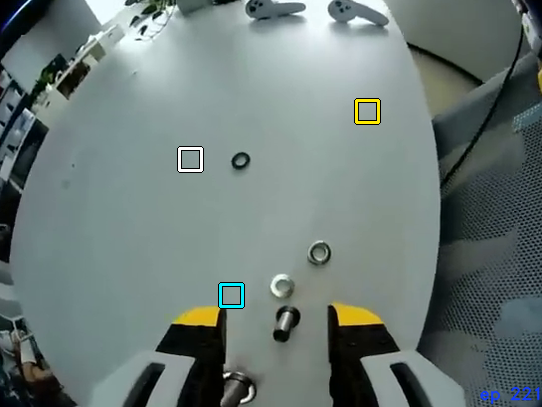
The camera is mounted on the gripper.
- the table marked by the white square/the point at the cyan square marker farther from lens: The table marked by the white square.
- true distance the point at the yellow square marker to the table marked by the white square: 20.9 cm.
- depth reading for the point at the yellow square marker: 20.9 cm.
